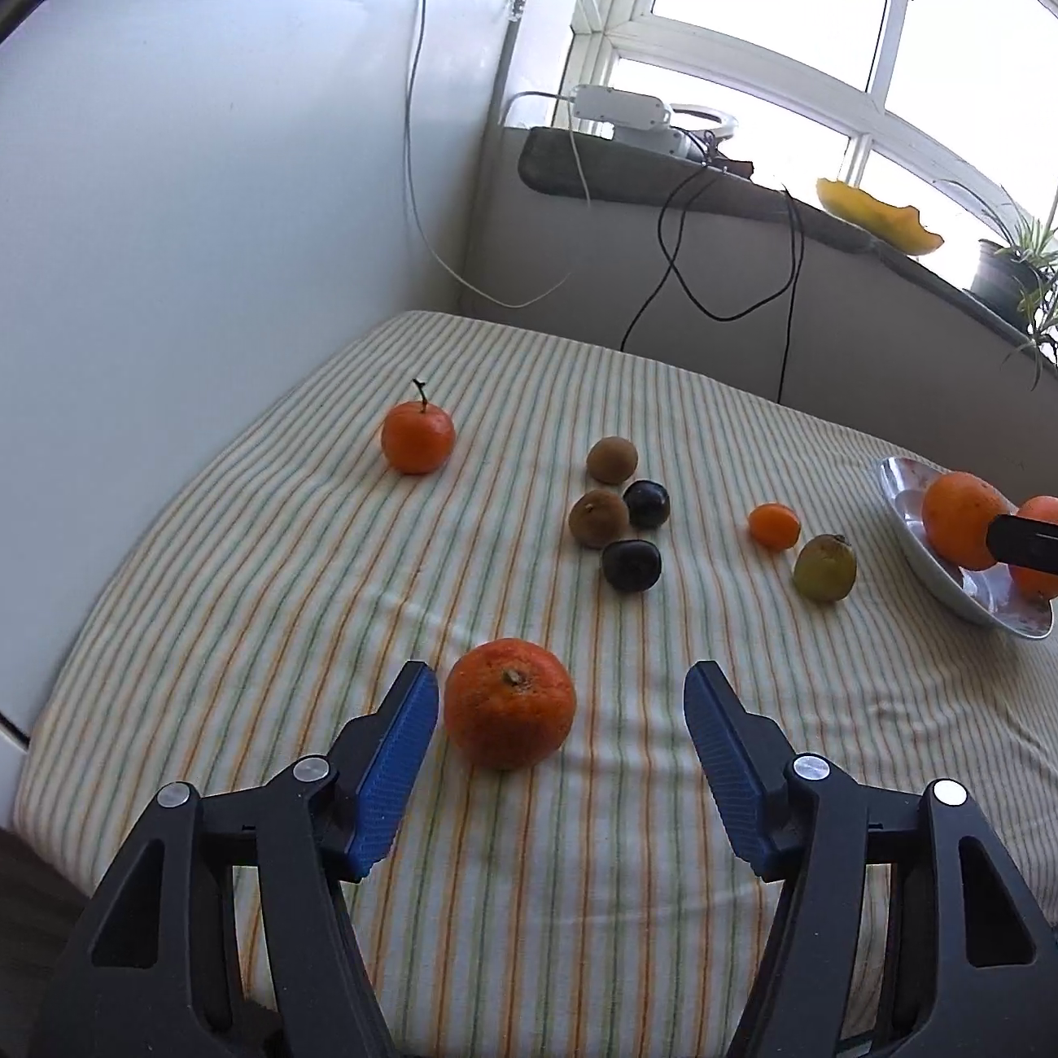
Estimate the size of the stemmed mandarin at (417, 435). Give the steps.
Physical size ≈ 3.8 cm
Endpoints: (392, 468), (440, 407)
Size in pixels = √((440 − 392)² + (468 − 407)²) = 78 px
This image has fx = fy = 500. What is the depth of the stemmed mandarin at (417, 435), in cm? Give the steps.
Depth = focal length × physical size / size in pixels = 500 × 3.8 / 78 = 24.4 cm
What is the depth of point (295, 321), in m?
0.255
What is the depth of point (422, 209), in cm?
36.5
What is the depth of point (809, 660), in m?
0.195
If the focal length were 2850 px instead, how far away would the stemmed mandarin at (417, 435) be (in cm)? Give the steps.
Depth = focal length × physical size / size in pixels = 2850 × 3.8 / 78 = 138.8 cm
